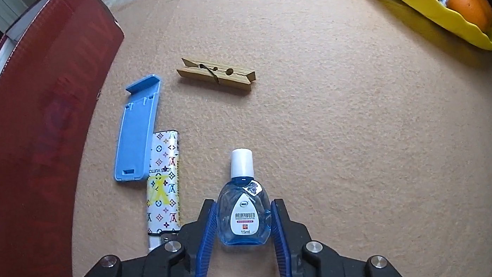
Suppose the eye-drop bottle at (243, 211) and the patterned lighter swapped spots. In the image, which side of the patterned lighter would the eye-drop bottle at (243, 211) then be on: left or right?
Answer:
Left
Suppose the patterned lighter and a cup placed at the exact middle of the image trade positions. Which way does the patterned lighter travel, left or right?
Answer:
Right
